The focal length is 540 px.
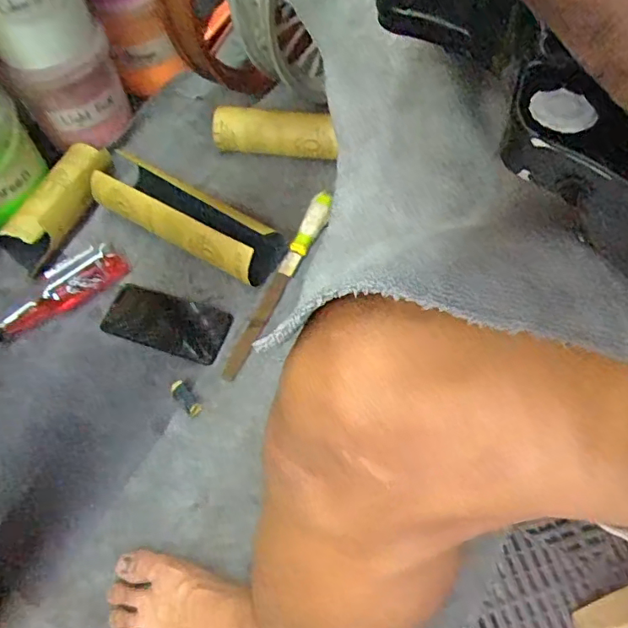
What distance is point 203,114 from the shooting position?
0.921 metres

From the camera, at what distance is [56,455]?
25.73 inches

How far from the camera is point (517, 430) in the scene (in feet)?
0.539

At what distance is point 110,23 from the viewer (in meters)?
0.800

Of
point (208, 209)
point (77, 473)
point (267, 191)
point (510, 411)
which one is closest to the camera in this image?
point (510, 411)

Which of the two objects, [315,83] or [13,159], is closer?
[13,159]

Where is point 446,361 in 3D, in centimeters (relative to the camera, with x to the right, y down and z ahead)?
(4.1, 1.5, 16.6)

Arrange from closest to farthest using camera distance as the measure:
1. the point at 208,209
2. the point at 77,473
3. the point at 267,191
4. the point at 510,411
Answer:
the point at 510,411 < the point at 77,473 < the point at 208,209 < the point at 267,191

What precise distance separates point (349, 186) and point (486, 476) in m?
0.200

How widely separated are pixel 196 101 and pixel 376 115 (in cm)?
71.9

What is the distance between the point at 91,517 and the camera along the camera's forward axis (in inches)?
23.32

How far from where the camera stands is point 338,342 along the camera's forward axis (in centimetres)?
17.6

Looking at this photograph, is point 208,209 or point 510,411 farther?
point 208,209

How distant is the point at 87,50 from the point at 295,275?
434mm

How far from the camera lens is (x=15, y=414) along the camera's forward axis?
685 millimetres

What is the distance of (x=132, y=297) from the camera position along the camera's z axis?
2.431ft

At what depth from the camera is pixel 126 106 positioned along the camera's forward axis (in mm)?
882

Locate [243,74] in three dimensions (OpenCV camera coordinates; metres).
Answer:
(-0.115, -0.390, 0.881)

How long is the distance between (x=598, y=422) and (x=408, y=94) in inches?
8.47

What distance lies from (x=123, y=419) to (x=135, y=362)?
75 mm

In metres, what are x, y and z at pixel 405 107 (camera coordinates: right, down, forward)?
(0.052, -0.117, 0.307)

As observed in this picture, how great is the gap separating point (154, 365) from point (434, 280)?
581 millimetres

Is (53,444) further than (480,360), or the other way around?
(53,444)
